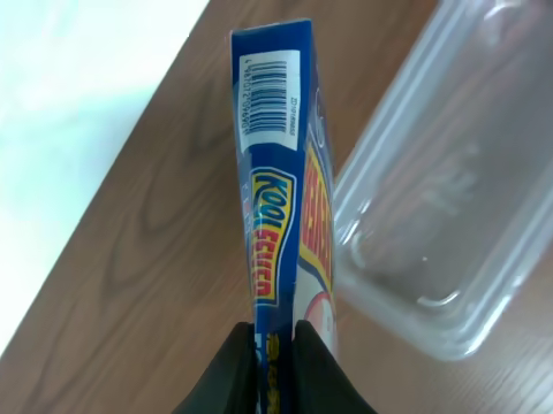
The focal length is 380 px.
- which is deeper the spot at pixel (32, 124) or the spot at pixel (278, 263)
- The spot at pixel (32, 124)
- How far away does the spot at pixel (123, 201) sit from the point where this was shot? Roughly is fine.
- About 468 millimeters
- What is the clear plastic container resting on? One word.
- Table
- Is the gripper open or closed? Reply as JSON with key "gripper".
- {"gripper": "closed"}
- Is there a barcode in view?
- Yes, there is a barcode in view.
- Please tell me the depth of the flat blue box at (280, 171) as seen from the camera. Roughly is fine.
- About 82 millimeters
